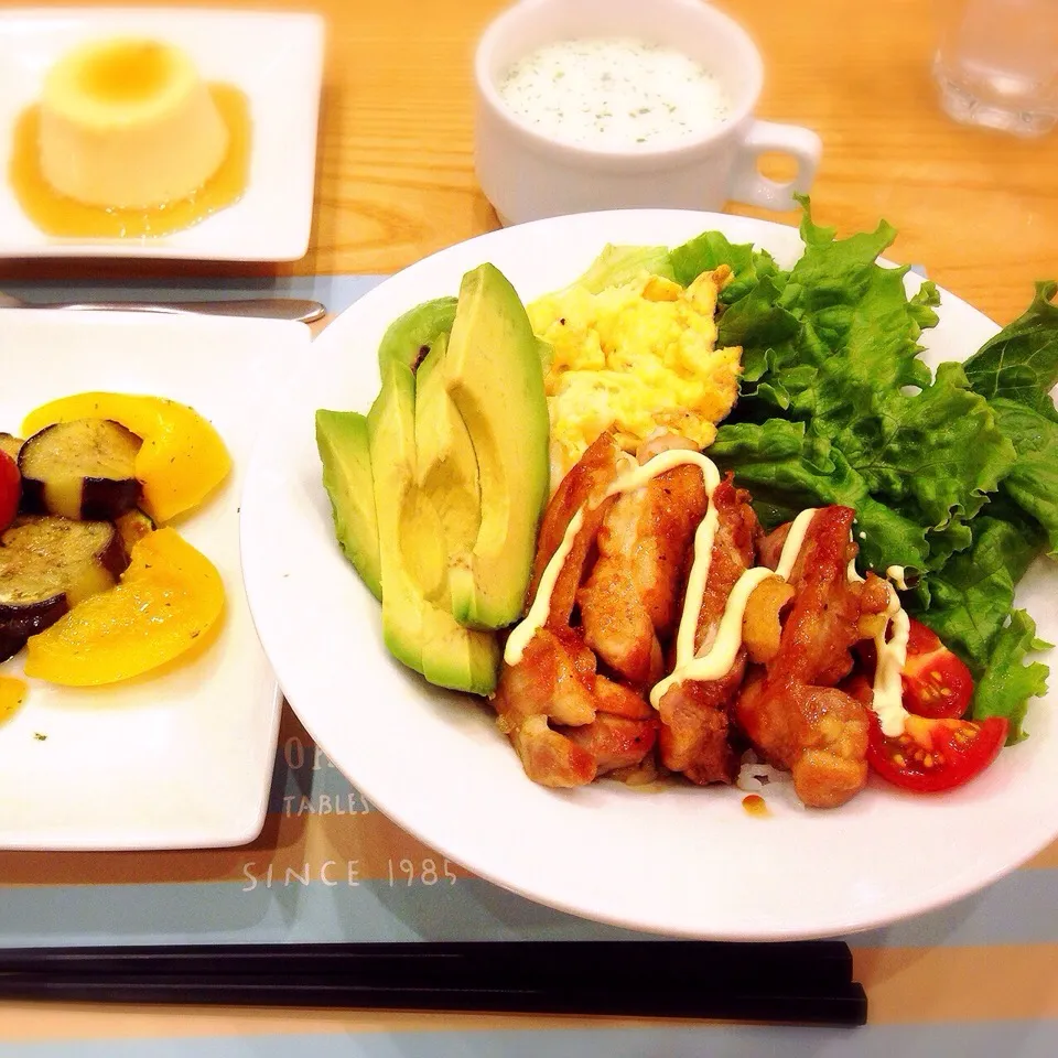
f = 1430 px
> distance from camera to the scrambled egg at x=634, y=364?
39.7 centimeters.
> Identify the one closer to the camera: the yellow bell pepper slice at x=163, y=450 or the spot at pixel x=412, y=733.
The spot at pixel x=412, y=733.
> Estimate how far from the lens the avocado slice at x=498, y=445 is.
35.1 centimeters.
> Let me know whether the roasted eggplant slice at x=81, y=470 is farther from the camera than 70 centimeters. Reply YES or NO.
NO.
